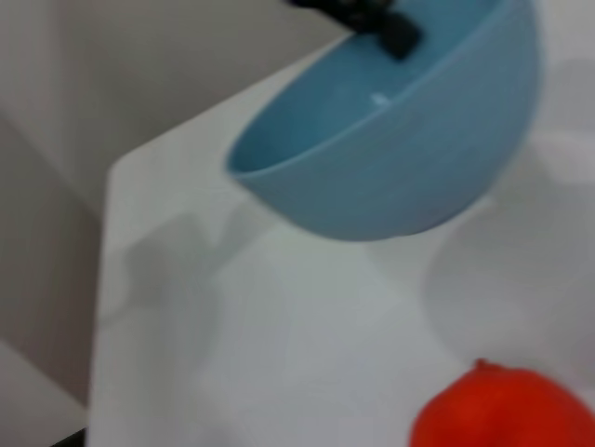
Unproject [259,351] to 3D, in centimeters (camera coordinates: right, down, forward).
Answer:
(-3.1, 8.9, 39.4)

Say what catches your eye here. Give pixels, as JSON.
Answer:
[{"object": "bowl", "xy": [400, 158]}, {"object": "orange", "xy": [507, 410]}]

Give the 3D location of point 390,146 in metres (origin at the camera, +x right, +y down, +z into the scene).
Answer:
(0.035, -0.031, 0.224)

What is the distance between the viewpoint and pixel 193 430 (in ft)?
1.209

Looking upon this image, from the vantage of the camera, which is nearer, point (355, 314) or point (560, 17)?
point (355, 314)

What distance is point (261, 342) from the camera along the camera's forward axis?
0.400 metres

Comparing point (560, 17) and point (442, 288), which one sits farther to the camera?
point (560, 17)

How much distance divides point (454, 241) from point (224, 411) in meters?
0.193

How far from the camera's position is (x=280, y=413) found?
350 mm

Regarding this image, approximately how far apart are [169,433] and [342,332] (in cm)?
13.2

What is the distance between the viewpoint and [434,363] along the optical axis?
0.330m

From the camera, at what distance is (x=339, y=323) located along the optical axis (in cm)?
38.2

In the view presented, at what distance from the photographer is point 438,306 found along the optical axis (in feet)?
1.176

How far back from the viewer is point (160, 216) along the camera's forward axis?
1.936 feet

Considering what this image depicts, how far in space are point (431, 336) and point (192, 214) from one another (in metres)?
0.302

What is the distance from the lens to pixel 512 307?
336 mm

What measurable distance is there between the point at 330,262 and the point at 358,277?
0.108 ft
